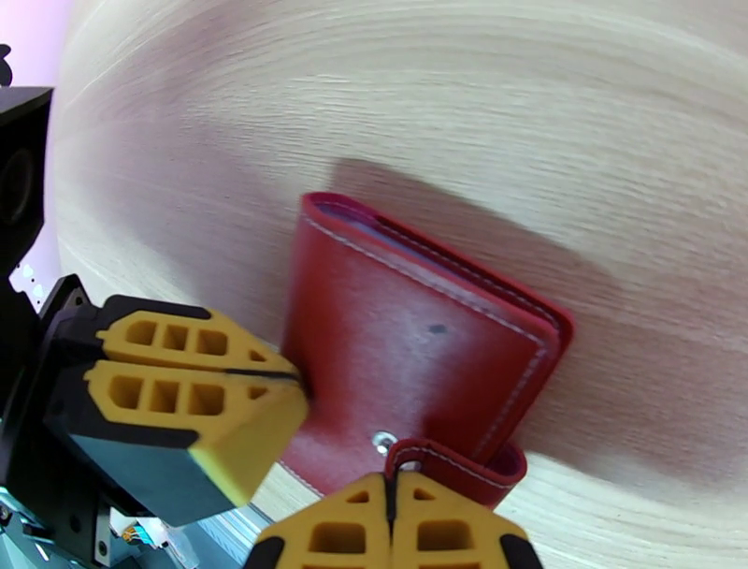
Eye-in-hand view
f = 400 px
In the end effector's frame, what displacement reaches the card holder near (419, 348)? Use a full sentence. The fingertips will meet the card holder near (419, 348) after a gripper-frame move of 0.2 inches right, 1.3 inches up and 0.6 inches forward.
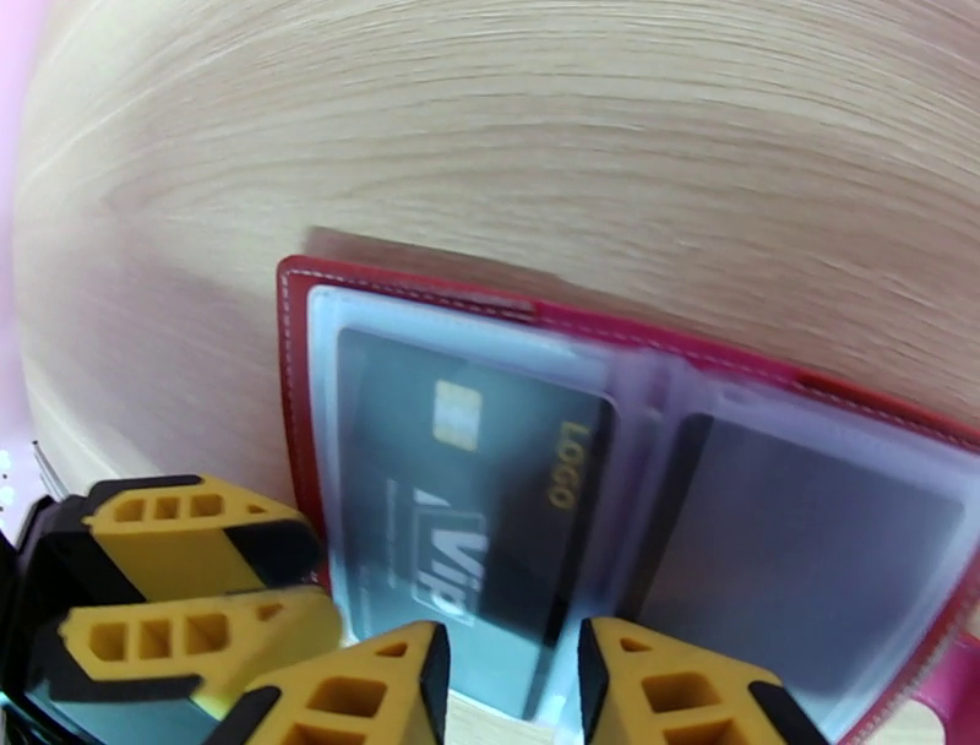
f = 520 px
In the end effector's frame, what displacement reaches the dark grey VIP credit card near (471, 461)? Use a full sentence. The fingertips will meet the dark grey VIP credit card near (471, 461) after a gripper-frame move of 0.4 inches left, 1.2 inches up and 0.7 inches forward.
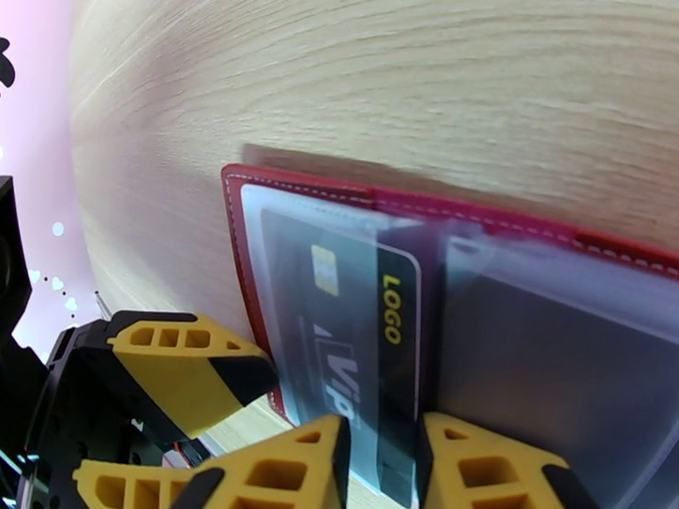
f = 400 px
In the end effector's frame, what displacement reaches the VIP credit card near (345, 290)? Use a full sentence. The fingertips will meet the VIP credit card near (345, 290) after a gripper-frame move of 0.4 inches left, 1.2 inches up and 0.7 inches forward.
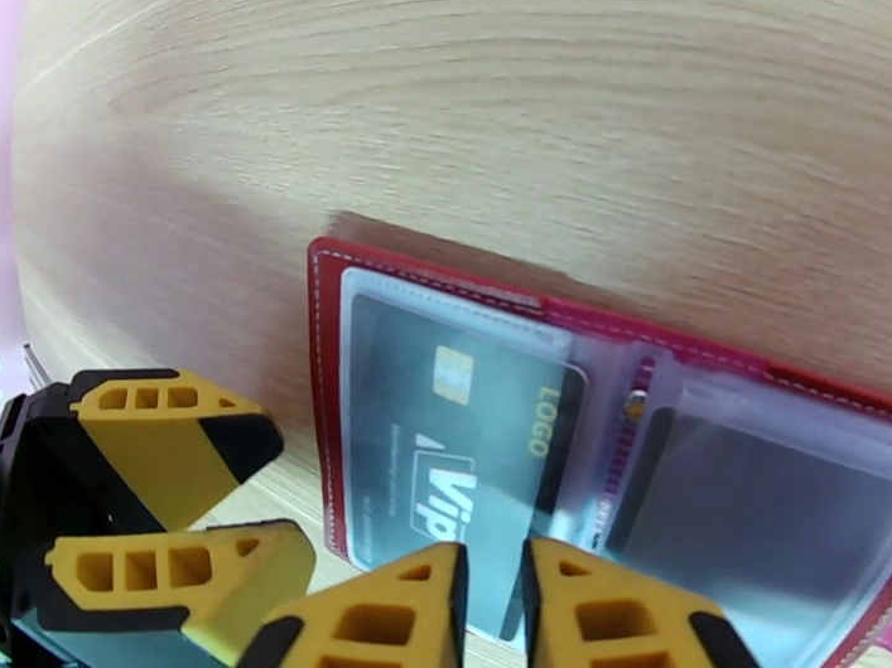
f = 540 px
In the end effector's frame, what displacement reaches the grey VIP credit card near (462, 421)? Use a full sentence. The fingertips will meet the grey VIP credit card near (462, 421) after a gripper-frame move of 0.3 inches left, 0.5 inches up and 1.0 inches forward.
